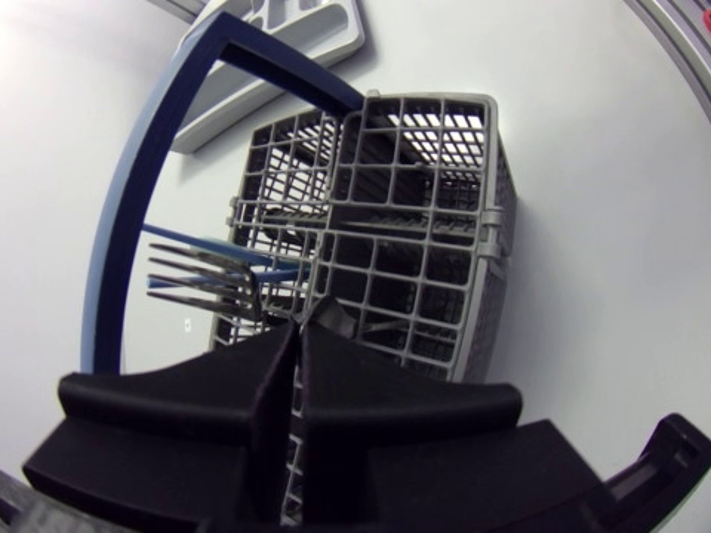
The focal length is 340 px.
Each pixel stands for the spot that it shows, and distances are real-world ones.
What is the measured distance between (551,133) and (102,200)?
78.3cm

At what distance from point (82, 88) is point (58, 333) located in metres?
0.589

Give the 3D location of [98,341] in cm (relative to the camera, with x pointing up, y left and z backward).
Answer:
(-2.1, 6.5, -6.7)

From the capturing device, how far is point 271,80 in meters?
0.114

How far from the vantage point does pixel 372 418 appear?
4.0 cm

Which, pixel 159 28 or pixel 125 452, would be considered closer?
pixel 125 452

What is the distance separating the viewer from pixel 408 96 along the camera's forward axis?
0.135 m

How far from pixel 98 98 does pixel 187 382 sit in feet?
2.947

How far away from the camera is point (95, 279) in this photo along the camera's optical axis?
0.067 m

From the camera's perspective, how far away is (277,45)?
10.0 cm

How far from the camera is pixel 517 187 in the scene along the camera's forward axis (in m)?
0.222

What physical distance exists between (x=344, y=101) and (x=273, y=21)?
34.3 centimetres

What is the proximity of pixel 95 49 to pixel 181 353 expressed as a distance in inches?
33.07

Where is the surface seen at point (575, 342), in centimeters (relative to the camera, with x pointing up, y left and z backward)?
(-5.3, -15.1, -18.9)

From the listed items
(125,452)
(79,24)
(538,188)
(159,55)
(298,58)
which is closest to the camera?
(125,452)

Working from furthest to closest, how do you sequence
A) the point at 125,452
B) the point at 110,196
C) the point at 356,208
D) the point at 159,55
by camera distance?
the point at 159,55
the point at 356,208
the point at 110,196
the point at 125,452

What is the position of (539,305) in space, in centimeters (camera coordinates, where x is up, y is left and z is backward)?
(-2.9, -12.8, -20.6)

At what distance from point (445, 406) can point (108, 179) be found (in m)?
0.806

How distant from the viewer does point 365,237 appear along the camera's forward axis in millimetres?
140

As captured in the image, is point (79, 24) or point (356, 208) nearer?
point (356, 208)

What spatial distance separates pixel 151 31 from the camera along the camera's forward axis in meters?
0.723

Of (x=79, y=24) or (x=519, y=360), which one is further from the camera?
(x=79, y=24)

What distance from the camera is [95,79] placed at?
0.557 metres
